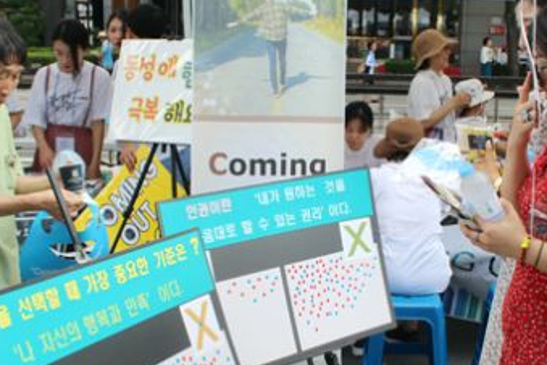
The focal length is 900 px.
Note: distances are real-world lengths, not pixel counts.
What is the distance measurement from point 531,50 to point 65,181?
1368 millimetres

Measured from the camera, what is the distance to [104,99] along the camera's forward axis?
6449mm

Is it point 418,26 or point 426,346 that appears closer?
point 426,346

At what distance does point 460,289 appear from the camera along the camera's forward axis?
4.90 meters

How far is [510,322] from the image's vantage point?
2126 mm

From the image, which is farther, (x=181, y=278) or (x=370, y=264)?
(x=370, y=264)

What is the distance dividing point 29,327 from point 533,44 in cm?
135

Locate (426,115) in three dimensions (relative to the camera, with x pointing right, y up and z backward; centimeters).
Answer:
(120, 52, -706)

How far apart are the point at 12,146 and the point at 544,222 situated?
6.67ft

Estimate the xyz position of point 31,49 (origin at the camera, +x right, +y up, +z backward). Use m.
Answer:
(-6.88, 3.77, -26.44)

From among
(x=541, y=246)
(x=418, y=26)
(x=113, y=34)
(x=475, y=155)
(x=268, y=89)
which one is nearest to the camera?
(x=541, y=246)

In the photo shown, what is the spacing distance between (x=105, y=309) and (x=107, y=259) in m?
0.13

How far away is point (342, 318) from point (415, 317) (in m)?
0.89

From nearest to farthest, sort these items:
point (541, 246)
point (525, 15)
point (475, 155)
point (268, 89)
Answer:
point (541, 246)
point (525, 15)
point (475, 155)
point (268, 89)

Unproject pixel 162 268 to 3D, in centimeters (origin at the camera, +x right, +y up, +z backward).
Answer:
(-30, -23, -245)

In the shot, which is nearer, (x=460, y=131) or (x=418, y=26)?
(x=460, y=131)

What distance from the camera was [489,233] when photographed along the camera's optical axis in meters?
1.98

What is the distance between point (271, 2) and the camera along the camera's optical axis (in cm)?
420

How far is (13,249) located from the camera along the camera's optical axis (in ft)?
10.4

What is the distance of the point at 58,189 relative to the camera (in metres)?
2.50

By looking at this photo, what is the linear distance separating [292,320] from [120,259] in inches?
47.9

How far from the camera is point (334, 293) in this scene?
11.6 ft

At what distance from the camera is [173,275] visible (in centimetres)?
248
